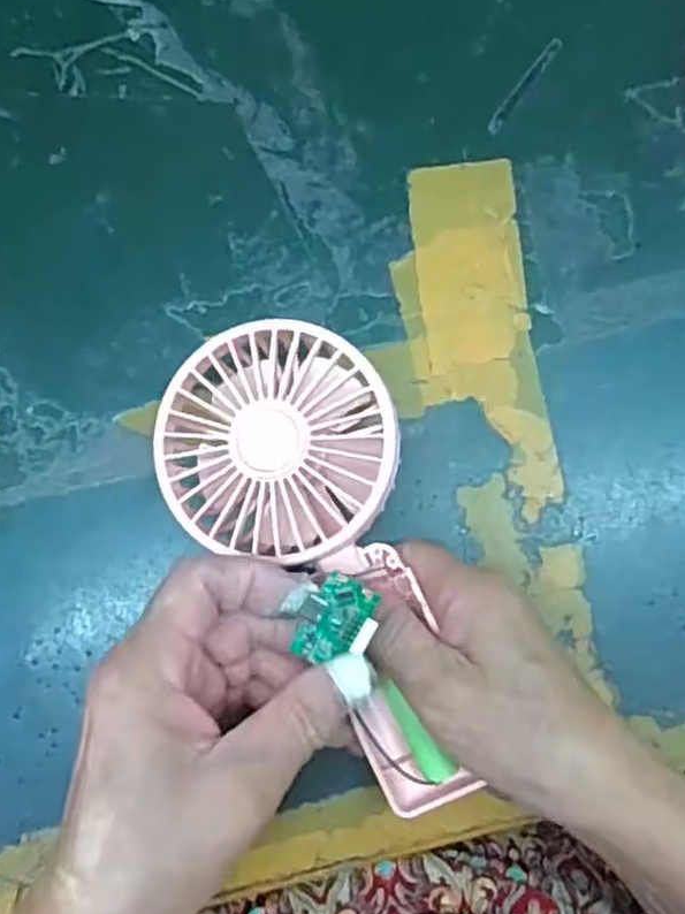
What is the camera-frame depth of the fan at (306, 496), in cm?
28.7
